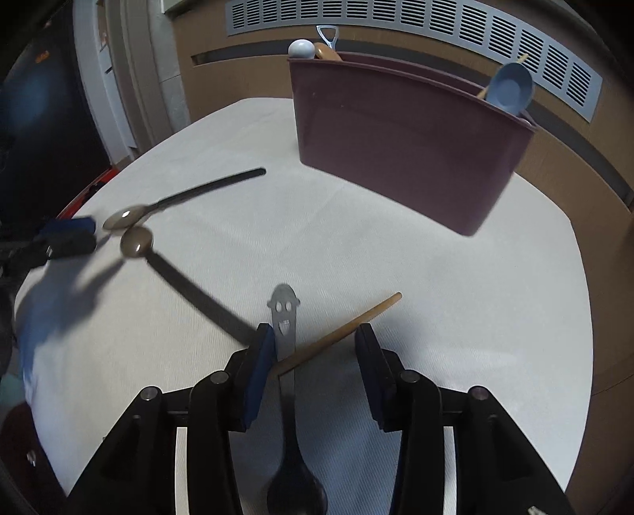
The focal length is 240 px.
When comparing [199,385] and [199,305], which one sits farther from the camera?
[199,305]

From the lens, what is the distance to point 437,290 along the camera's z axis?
0.459 ft

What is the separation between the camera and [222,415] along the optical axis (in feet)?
0.205

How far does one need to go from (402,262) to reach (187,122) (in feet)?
2.166

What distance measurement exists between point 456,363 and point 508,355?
0.142 feet

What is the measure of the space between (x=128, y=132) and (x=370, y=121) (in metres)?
1.845

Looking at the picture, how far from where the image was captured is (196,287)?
0.141m

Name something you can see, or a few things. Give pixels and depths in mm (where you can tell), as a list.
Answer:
- blue spoon (509, 89)
- maroon utensil bin (400, 147): 147 mm
- wooden chopstick (349, 331): 125 mm
- smiley-face handle (285, 317): 131 mm
- white-knobbed utensil (301, 48)

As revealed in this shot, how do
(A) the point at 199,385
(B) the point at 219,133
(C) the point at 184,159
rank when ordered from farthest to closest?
(B) the point at 219,133
(C) the point at 184,159
(A) the point at 199,385

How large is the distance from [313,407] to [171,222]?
17.5cm

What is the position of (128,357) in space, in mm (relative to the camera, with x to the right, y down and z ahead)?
(-117, 55, 111)

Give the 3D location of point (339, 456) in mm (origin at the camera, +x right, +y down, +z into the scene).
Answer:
(11, 88, 89)

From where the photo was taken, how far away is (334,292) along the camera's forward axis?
140 millimetres

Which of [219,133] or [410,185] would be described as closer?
[410,185]

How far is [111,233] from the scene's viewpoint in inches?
6.76

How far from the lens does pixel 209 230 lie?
169mm

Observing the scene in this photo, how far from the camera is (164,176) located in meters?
0.220

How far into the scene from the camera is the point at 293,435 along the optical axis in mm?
95
